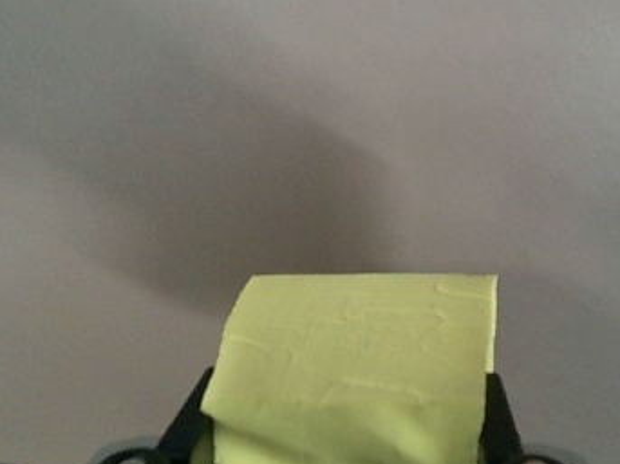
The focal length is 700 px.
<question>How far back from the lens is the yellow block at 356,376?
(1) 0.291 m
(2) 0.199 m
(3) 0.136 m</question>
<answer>3</answer>
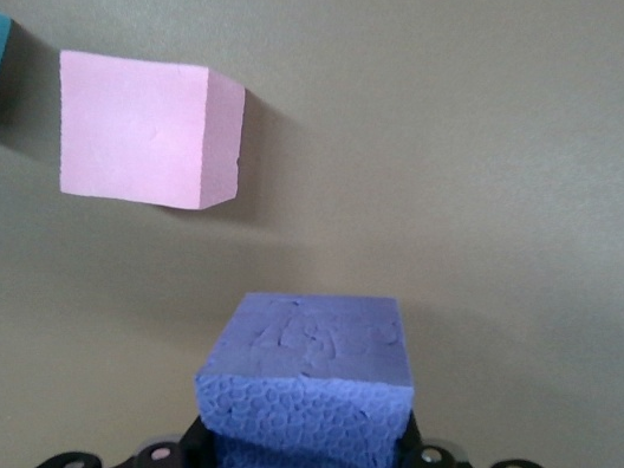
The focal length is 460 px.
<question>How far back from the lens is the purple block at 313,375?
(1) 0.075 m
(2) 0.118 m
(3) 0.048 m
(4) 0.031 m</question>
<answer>2</answer>
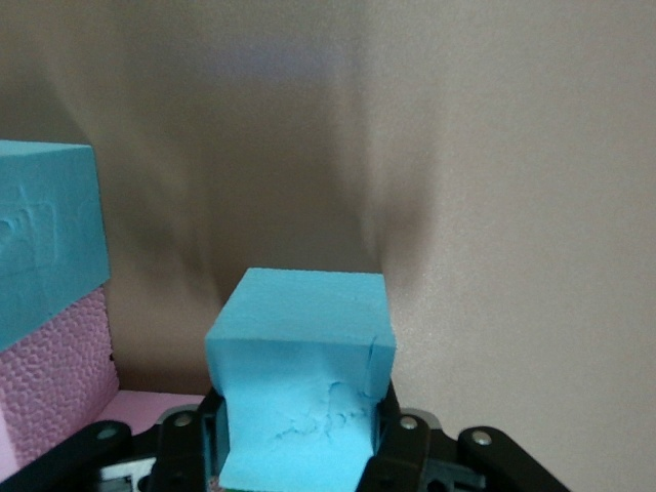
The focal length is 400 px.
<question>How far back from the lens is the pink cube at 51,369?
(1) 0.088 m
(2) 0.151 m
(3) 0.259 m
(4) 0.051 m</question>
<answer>2</answer>
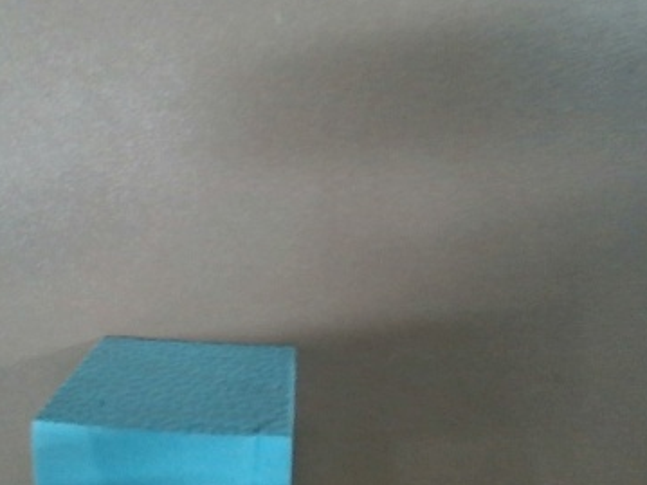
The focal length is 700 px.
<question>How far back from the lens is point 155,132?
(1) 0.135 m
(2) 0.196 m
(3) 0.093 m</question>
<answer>2</answer>
